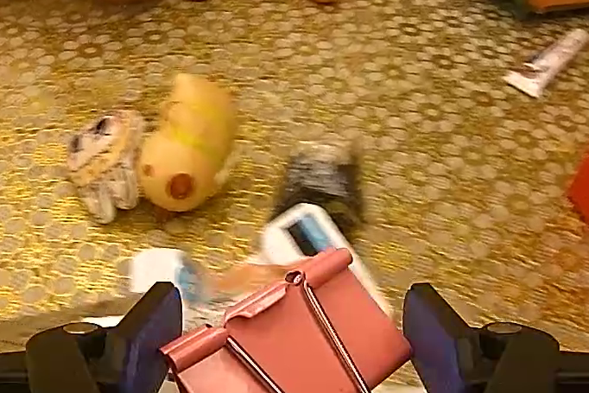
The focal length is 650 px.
If I crop a thin strip at a time from the left side, which of the pink binder clip or the yellow plush toy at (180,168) stays in the picture longer?
the pink binder clip
The yellow plush toy gets reached by a sideways scan starting at the image centre if the scan goes which way, right or left?
left
If you cropped rows off the top of the photo one at a time, which of the pink binder clip or the yellow plush toy would disappear first?
the yellow plush toy
Trimming the image from the bottom edge upward, which of the pink binder clip or the yellow plush toy stays visible longer?
the yellow plush toy
